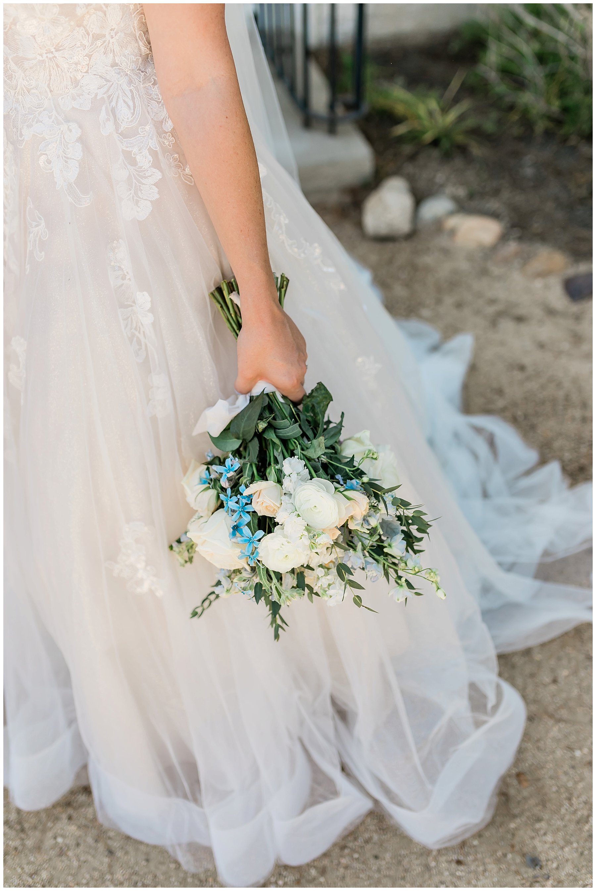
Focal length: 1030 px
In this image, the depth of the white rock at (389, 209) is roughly 2.24 m.
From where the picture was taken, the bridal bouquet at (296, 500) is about 0.95 m away.
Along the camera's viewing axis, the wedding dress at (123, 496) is 1.12 m out.
